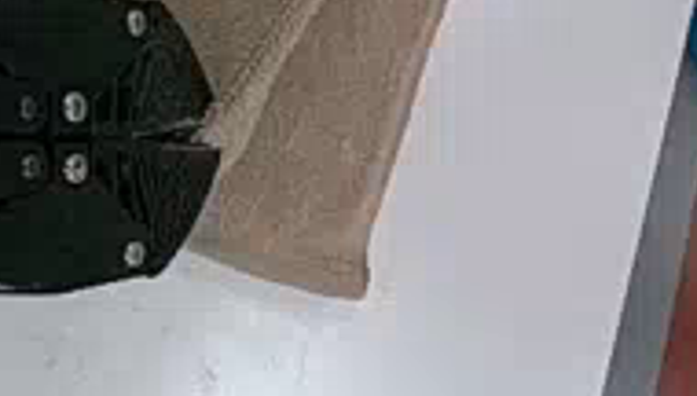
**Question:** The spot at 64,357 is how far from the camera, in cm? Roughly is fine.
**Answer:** About 28 cm from the camera.

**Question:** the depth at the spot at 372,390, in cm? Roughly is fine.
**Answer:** It's 35 cm away.

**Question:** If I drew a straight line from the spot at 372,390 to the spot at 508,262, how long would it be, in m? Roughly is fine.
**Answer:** Close to 0.10 m.

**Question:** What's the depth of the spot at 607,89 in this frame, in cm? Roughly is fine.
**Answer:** It's about 44 cm away.

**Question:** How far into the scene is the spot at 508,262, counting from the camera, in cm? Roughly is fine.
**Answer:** Roughly 40 cm.

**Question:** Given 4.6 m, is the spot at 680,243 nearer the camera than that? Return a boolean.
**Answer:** True

